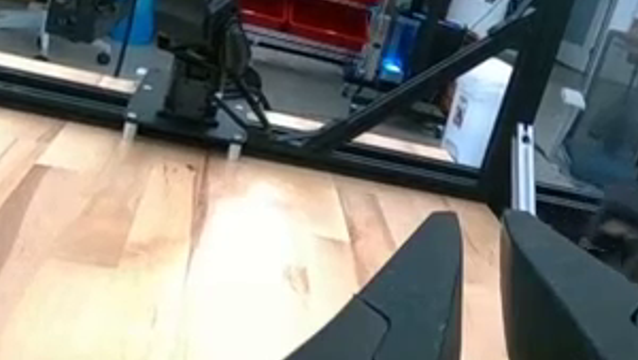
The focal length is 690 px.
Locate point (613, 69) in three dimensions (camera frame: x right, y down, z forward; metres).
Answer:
(1.545, -0.576, 3.404)

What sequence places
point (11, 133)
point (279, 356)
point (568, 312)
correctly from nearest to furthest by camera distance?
point (568, 312) < point (279, 356) < point (11, 133)

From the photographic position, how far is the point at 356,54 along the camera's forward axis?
3.926 metres

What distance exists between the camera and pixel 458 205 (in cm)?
80.0

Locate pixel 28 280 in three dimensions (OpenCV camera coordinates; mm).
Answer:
(-182, 63, 478)

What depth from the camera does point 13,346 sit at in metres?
0.418

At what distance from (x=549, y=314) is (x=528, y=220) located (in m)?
0.023

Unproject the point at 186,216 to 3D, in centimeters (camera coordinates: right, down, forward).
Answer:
(-10.9, 2.9, 61.2)

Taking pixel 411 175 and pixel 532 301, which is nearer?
pixel 532 301

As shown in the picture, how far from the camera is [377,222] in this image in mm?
695

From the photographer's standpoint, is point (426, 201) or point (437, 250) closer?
point (437, 250)

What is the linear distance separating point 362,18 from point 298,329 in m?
3.540

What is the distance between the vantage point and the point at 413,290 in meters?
0.077

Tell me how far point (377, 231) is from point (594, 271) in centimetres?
60.1

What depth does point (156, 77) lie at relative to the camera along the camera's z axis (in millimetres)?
833

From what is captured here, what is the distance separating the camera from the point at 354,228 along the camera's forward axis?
2.202 ft

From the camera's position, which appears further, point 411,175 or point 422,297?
point 411,175

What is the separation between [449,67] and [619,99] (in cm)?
290.6

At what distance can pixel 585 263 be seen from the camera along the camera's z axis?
0.268ft

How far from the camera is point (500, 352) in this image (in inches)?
20.72

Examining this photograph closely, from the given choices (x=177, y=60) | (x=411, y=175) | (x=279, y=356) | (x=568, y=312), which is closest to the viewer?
(x=568, y=312)

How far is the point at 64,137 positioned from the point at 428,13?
3128 mm

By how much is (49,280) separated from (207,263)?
0.111m
